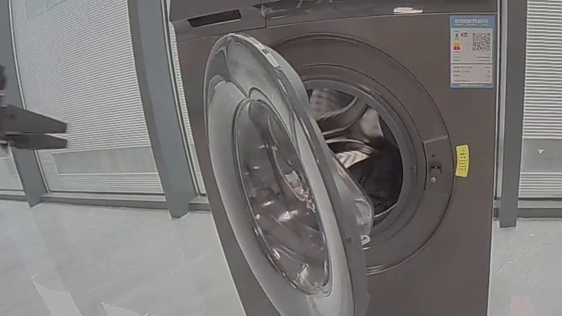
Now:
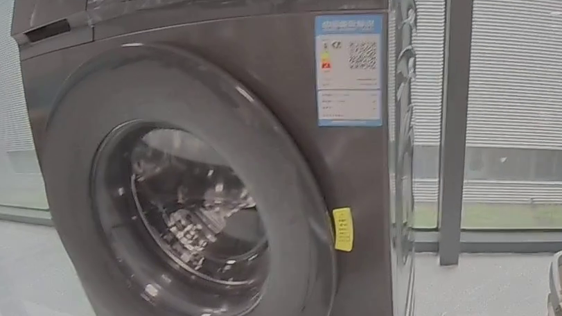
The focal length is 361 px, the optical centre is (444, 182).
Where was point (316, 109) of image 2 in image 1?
[449, 76]
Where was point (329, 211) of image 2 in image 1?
[452, 148]
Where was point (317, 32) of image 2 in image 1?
[451, 26]
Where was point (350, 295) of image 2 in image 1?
[460, 213]
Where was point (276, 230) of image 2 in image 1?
[406, 167]
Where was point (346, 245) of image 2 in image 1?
[463, 172]
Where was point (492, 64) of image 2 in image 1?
[543, 51]
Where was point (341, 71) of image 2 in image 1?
[467, 51]
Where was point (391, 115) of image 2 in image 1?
[497, 81]
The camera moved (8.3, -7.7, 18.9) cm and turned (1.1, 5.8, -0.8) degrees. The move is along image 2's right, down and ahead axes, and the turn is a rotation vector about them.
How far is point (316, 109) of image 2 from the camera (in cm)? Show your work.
Same point in image 1: (449, 76)
Lens distortion: too large to triangulate
Estimated depth ≈ 35.2 cm
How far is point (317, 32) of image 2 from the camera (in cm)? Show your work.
Same point in image 1: (451, 26)
Lens distortion: too large to triangulate
Estimated depth ≈ 32.4 cm
